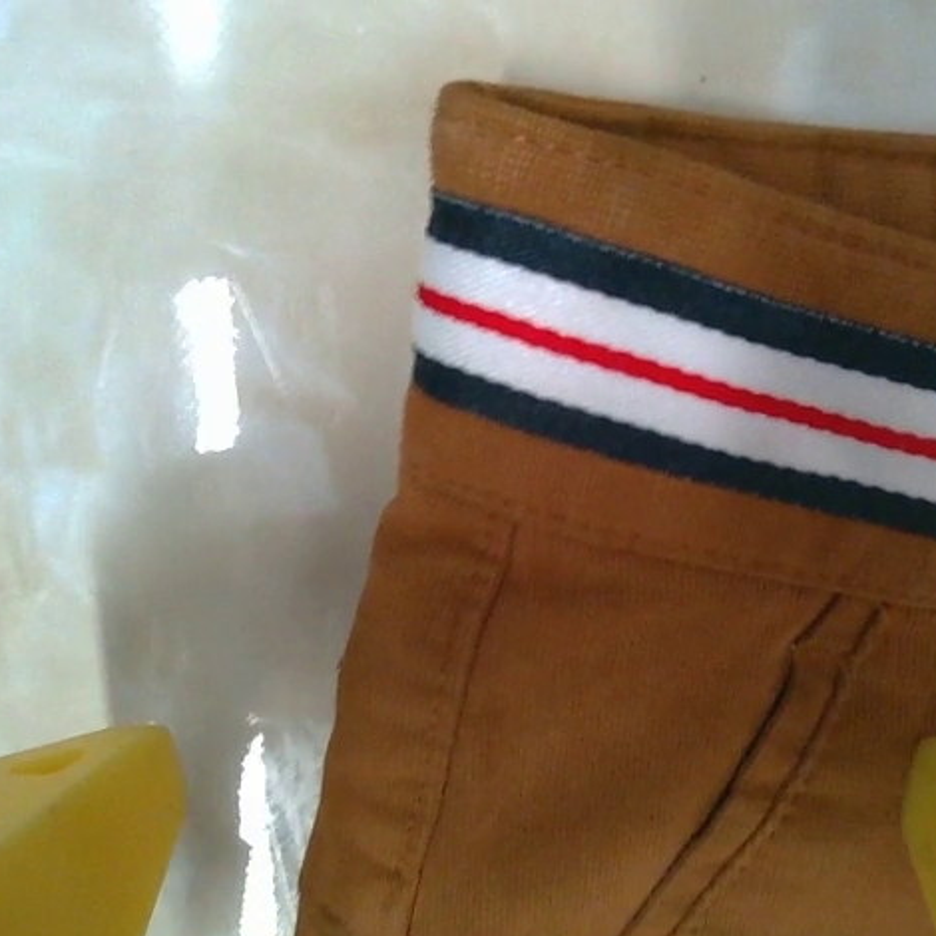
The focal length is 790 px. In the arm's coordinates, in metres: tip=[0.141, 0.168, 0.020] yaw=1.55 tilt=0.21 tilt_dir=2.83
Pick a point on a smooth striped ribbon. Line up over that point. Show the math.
Smooth striped ribbon: at (791, 409)
Going straight down, the gripper lands at: (544, 763)
Error right in the picture ≈ 0.027 m
Error up in the picture ≈ 0.043 m
Picture right, in the arm's axes = (cos(yaw), sin(yaw)) = (cos(1.55), sin(1.55)) = (0.021, 1.000)
Picture up, in the arm's axes = (-sin(yaw), cos(yaw)) = (-1.000, 0.021)
Move = error right · picture right + error up · picture up = 0.027 · (0.021, 1.000) + 0.043 · (-1.000, 0.021) = (-0.042, 0.028) m
New position = tip + move = (0.141, 0.168) + (-0.042, 0.028) = (0.099, 0.196) m
Distance to move = √((-0.042)² + 0.028²) = 0.050 m
Lined up already (within 0.02 m)? 0.050 ≥ 0.02, so no
